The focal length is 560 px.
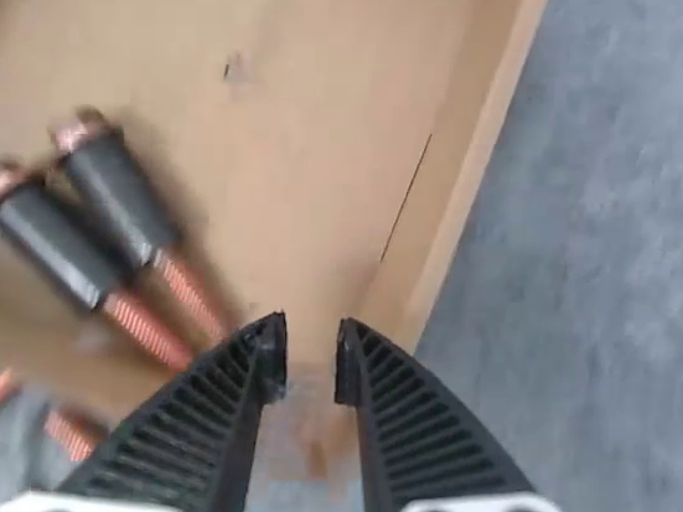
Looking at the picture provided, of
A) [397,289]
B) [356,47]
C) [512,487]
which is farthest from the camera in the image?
[356,47]

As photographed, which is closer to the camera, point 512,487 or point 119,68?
point 512,487

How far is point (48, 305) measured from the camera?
0.167 meters

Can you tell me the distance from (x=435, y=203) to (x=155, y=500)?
0.108 m

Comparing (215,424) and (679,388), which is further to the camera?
(679,388)

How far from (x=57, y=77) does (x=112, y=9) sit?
2.9 centimetres

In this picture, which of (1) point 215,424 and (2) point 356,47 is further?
(2) point 356,47

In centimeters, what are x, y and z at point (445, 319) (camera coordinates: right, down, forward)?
(3.4, 2.1, 18.5)

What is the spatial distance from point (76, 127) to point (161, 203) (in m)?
0.031

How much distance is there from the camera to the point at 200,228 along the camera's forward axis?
0.179 metres

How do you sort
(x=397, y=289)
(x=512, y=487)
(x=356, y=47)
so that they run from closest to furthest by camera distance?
(x=512, y=487), (x=397, y=289), (x=356, y=47)

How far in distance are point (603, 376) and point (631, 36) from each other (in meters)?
0.123

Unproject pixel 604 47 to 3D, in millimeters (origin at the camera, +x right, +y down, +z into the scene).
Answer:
(95, -76, 202)

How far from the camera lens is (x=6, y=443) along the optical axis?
163mm

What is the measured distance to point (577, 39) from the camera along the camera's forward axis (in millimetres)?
202

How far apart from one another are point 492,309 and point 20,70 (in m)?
0.171

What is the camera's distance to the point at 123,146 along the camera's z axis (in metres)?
0.166

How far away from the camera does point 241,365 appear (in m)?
0.117

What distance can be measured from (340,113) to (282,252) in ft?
0.170

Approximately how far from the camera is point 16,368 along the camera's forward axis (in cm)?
13.5

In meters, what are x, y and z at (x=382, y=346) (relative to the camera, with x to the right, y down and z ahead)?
(0.009, 0.019, 0.117)

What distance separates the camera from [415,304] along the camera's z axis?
0.482 feet

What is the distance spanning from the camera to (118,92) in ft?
0.592
